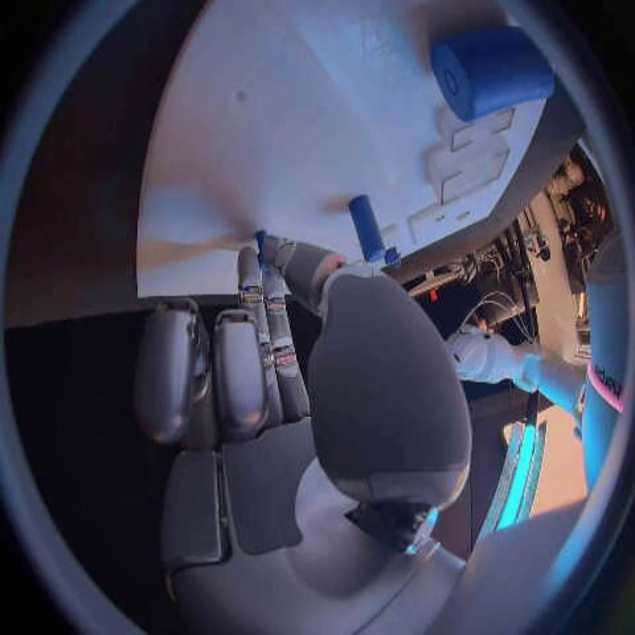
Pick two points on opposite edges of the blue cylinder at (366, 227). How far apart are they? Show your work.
Real size ≈ 4.2 cm
Endpoints: (357, 196), (376, 259)
Apparent size = √((376 - 357)² + (259 - 196)²) = 66 px
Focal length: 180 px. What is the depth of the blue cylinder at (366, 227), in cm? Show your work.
Distance = focal length × real size / apparent size = 180 × 4.2 / 66 = 11.5 cm
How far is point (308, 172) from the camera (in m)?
0.099
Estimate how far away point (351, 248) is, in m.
0.221
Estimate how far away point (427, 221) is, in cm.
18.3
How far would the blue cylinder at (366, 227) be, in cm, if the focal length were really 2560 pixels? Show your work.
Distance = focal length × real size / apparent size = 2560 × 4.2 / 66 = 162.9 cm
